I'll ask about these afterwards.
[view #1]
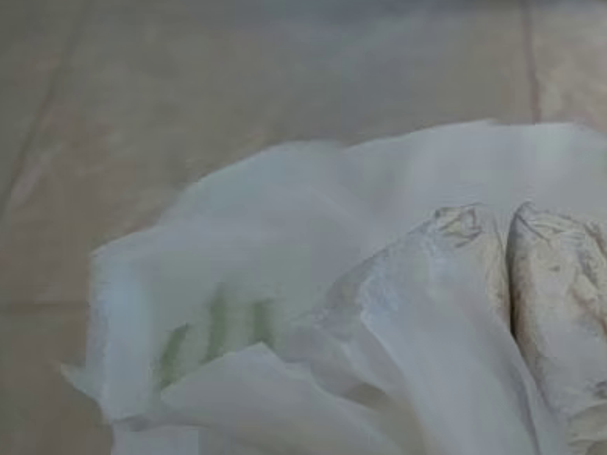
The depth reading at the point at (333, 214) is 0.254 m.
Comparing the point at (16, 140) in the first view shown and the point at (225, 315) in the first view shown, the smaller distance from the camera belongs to the point at (225, 315) in the first view shown.
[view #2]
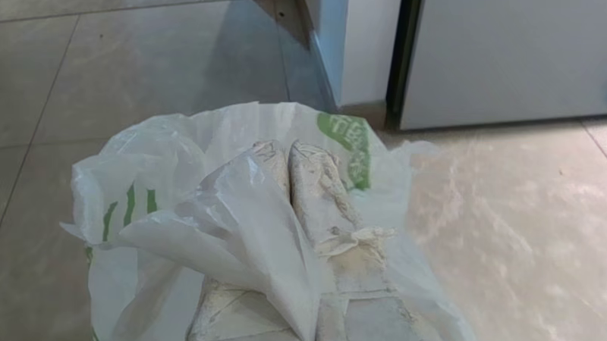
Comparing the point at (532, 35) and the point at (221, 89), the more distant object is the point at (221, 89).
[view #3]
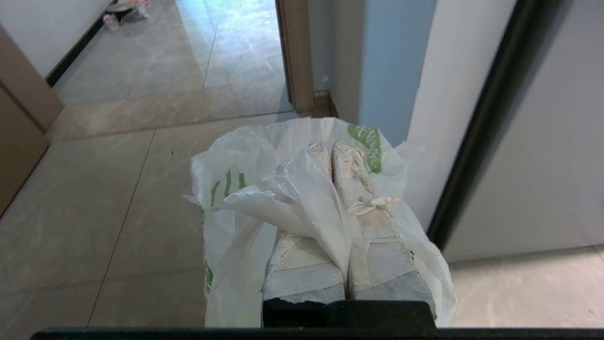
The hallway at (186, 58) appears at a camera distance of 1.591 m.
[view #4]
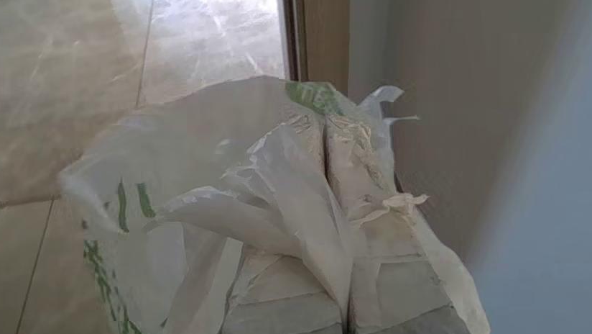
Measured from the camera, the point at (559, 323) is 0.422 m away.
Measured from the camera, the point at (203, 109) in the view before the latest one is 1.269 m away.
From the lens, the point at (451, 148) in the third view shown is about 0.511 m away.
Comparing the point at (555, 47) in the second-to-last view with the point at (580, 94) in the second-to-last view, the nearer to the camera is the point at (555, 47) in the second-to-last view.
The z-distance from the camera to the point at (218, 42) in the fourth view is 1.304 m.
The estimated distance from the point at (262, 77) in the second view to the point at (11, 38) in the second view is 0.812 m.
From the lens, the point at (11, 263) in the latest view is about 0.856 m away.
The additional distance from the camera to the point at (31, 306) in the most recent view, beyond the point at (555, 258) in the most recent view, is 0.385 m.
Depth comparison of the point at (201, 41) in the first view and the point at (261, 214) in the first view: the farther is the point at (201, 41) in the first view.
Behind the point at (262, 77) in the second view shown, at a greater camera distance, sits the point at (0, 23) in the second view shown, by 0.207 m.
